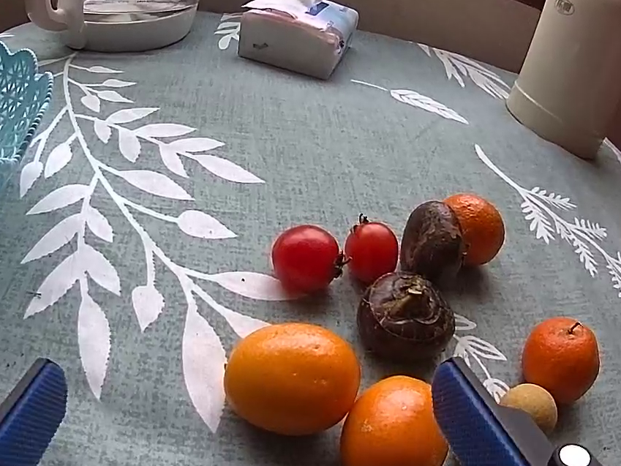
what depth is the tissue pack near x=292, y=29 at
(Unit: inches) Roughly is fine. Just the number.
15
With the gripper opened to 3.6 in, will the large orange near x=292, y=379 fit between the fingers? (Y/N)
Y
